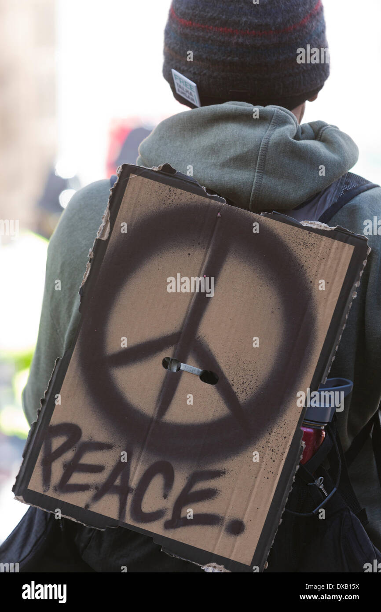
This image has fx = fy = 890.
(1) 200 millimetres of clearance, enough for the spray painted peace symbol? Return a boolean.
Solution: False
(2) Next: overall length of the corrugated cardboard.
Solution: 398 millimetres.
(3) In this image, is the peace sign at pixel column 142, row 360 narrower than 650 millimetres? Return a boolean.
Solution: True
(4) distance from camera to the hoodie sleeve at pixel column 63, row 286?
Solution: 1256 millimetres.
